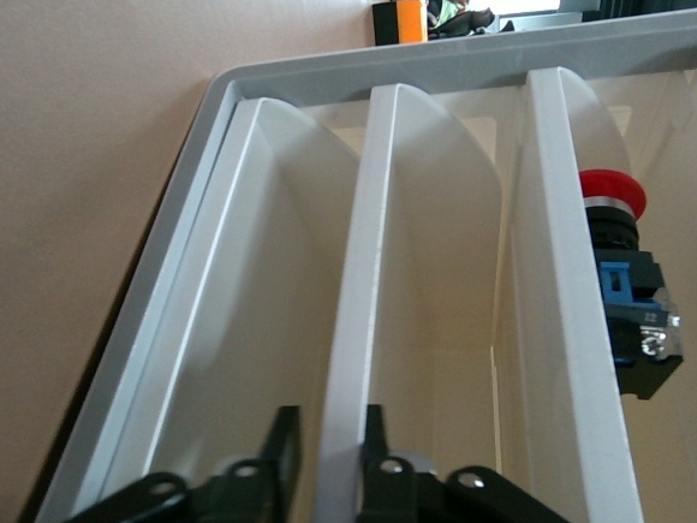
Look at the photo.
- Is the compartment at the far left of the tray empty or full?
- It looks empty
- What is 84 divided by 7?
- 12
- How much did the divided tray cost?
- The photo can't tell us what the tray cost.
- What's the distance to the red-capped button near (x=611, y=189) from the camera position? Tell me briefly.
- Roughly 17 centimetres from the viewpoint.
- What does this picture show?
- A robot gripper's black fingers reach over a pale tray split by upright dividers, with a red-topped push button switch in a compartment on the right.
